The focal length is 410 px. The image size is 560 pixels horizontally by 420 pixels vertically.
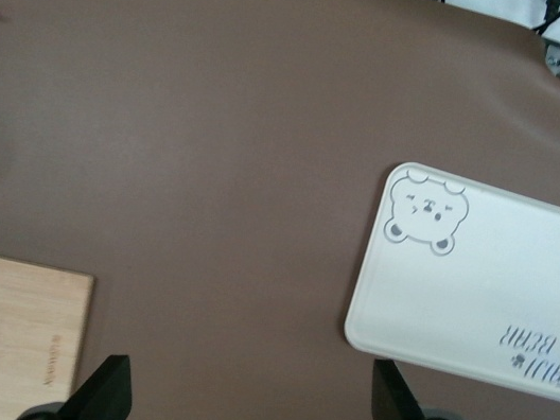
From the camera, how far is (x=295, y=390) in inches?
22.28

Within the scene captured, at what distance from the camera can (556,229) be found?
593 mm

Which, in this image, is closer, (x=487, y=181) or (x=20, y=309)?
(x=20, y=309)

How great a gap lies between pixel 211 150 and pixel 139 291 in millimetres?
213

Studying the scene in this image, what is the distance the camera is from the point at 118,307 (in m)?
0.54

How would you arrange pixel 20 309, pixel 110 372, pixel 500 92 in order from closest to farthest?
pixel 110 372, pixel 20 309, pixel 500 92

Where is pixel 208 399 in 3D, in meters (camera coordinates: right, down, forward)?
(-0.099, 0.262, 0.556)

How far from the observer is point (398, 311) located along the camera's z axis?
57.3 cm

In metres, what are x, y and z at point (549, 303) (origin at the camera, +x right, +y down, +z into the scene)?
(0.395, 0.137, 0.593)

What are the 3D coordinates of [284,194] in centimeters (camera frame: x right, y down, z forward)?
(0.6, -2.1, 56.2)

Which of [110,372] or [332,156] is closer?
[110,372]

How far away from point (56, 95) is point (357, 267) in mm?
461

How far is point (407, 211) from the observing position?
574 millimetres

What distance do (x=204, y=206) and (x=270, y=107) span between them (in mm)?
160

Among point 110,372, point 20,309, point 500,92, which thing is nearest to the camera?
point 110,372

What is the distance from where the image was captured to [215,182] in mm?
554

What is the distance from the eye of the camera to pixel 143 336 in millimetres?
548

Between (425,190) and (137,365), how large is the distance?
0.46 meters

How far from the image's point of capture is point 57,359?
526mm

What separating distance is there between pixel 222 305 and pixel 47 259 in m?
0.24

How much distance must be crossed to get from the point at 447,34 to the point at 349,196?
0.26 metres

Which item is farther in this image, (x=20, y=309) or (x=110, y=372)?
(x=20, y=309)

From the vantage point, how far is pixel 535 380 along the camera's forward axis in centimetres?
59.2
